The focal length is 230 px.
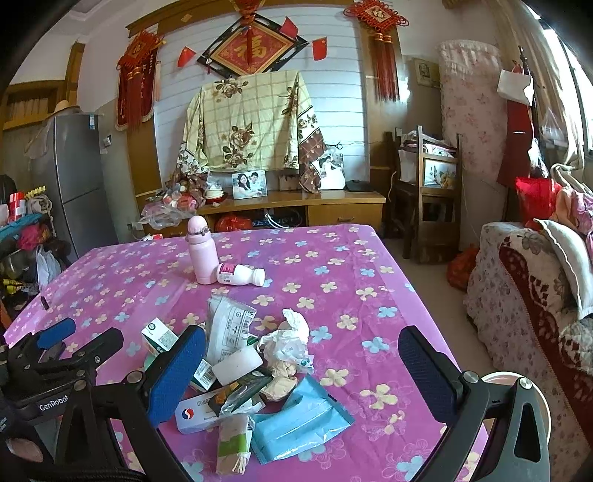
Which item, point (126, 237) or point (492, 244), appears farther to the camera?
point (126, 237)

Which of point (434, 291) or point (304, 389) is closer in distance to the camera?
point (304, 389)

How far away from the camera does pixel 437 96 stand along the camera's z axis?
130.3cm

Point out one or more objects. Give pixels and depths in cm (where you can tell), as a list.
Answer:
- white bin (542, 408)
- carton (159, 337): 25.3 cm
- sofa (537, 296)
- blue wet-wipe pack (300, 419): 22.0 cm

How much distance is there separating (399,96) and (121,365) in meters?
2.17

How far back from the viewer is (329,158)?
1628 millimetres

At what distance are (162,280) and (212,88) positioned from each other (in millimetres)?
1500

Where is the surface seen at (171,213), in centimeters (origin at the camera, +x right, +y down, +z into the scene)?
(-90.7, -35.2, 141.3)

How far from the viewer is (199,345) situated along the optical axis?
101 millimetres

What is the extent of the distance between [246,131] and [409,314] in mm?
1567

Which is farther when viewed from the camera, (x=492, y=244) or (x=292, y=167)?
(x=292, y=167)

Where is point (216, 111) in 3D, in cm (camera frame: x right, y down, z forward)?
(-60.2, -110.5, 131.5)

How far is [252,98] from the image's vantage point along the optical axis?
1.29 metres

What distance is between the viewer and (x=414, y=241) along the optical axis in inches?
54.58

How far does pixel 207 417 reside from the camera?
0.734ft

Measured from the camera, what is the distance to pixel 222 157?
151.8 cm

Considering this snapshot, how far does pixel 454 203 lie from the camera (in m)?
1.28

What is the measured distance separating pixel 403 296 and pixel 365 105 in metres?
1.65
